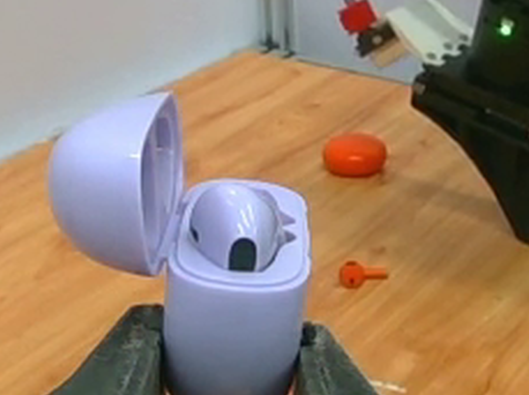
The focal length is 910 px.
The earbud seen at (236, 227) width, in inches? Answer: Approx. 0.5 inches
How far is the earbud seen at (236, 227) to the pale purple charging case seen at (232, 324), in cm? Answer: Approx. 1.3 centimetres
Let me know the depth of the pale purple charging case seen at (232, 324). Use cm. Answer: Approx. 12.0 centimetres
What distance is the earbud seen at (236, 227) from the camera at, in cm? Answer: Approx. 12.4 centimetres
